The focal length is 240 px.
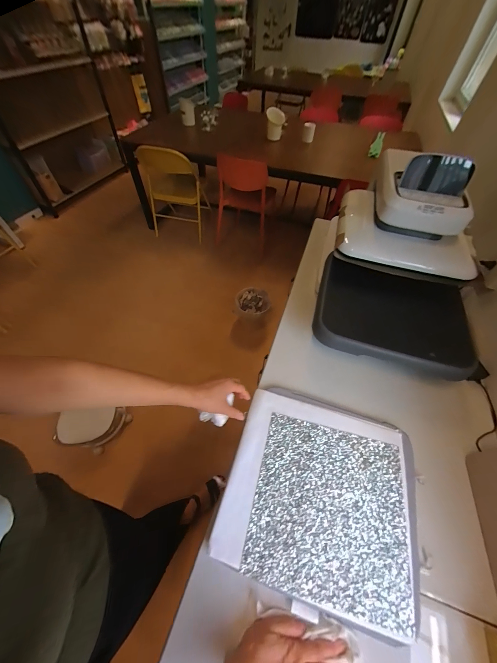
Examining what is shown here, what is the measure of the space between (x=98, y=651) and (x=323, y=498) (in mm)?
419

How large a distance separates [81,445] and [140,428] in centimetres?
26.7

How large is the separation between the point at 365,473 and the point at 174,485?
103.5 cm

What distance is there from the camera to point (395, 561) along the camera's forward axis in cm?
45.1

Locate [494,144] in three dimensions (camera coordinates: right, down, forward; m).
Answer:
(0.928, -0.705, 0.922)

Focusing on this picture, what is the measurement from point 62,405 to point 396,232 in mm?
888

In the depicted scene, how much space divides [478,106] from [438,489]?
4.246 feet

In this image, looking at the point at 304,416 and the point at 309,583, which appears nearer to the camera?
the point at 309,583

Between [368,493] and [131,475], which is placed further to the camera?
[131,475]

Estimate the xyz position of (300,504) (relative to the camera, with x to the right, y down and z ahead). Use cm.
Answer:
(10.6, 35.2, 49.7)

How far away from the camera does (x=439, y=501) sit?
531 mm

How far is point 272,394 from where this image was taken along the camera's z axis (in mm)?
632

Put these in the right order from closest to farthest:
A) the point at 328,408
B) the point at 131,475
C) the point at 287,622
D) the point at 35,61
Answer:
the point at 287,622
the point at 328,408
the point at 131,475
the point at 35,61

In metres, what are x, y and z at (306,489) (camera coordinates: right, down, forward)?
(0.121, 0.332, 0.514)

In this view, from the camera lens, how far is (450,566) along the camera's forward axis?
18.21 inches

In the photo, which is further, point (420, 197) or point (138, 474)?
point (138, 474)

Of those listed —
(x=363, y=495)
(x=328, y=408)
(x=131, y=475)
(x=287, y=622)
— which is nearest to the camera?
(x=287, y=622)

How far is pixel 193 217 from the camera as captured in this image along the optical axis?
2.178m

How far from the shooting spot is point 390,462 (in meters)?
0.546

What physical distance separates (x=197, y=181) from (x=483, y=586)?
7.651ft

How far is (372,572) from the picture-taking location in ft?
1.449

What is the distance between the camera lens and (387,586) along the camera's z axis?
1.413ft

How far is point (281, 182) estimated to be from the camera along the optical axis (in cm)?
194.6
